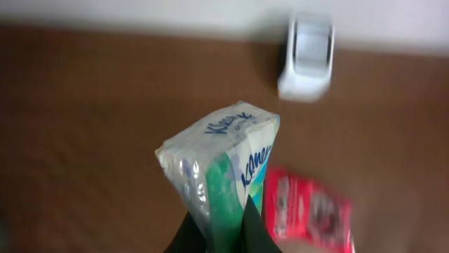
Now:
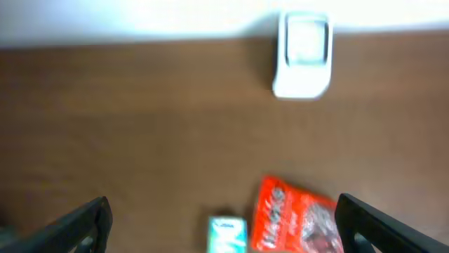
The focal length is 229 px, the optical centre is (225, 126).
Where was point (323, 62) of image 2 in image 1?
[325, 65]
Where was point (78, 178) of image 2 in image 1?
[81, 164]
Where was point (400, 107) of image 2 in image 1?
[384, 111]
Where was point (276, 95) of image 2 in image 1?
[281, 93]
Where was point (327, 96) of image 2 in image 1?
[326, 99]
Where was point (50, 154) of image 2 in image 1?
[50, 139]
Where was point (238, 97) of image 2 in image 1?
[246, 93]
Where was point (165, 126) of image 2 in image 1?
[175, 116]
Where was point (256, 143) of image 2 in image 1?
hidden
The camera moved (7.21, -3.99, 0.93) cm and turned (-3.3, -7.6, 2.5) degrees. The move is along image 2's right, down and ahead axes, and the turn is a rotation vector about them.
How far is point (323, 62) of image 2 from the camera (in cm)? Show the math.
Same point in image 1: (325, 65)
Lens distortion: small
Corrected for the turn = (325, 65) rotated by (3.3, 7.6, -2.5) degrees = (363, 40)
Parallax in x = 363 - 323 = 40 px
Pixels from centre = 363 - 225 = 138 px
Depth = (focal length * move right - pixels from centre * move ahead) / parallax = (229 * 7.21 - 138 * 0.93) / 40 = (1651.09 - 128.34) / 40 = 1522.75 / 40 = 38.1 cm
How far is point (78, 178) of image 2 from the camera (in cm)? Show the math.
Same point in image 1: (81, 164)
Lens distortion: small
Corrected for the turn = (81, 164) rotated by (3.3, 7.6, -2.5) degrees = (123, 154)
Parallax in x = 123 - 78 = 45 px
Pixels from centre = 123 - 225 = -102 px
Depth = (focal length * move right - pixels from centre * move ahead) / parallax = (229 * 7.21 - (-102) * 0.93) / 45 = (1651.09 - (-94.86)) / 45 = 1745.95 / 45 = 38.8 cm
